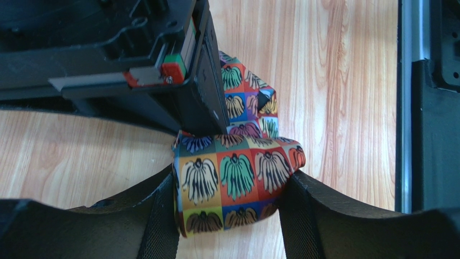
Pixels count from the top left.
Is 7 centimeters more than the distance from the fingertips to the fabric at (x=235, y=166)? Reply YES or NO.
YES
